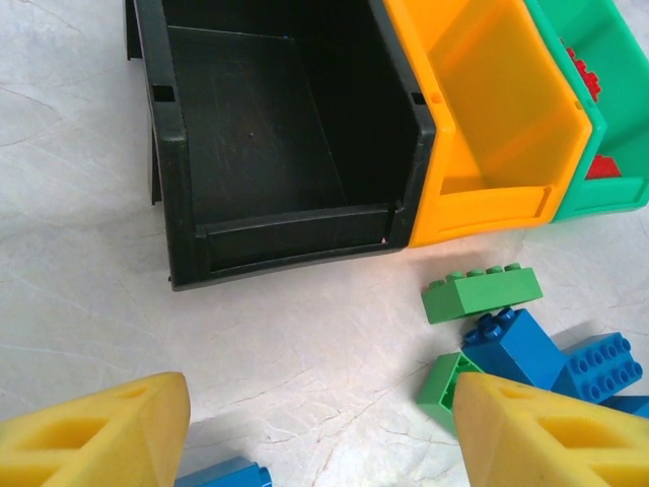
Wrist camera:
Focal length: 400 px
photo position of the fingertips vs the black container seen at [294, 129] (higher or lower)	lower
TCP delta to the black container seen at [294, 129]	2 cm left; 3 cm up; 19 cm forward
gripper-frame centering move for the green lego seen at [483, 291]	9 cm right; 5 cm down
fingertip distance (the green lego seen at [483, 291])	16 cm
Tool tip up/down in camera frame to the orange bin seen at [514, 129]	up
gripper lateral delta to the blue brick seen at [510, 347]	10 cm right
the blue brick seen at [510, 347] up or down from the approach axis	down
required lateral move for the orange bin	right
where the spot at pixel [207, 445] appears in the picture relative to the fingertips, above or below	below
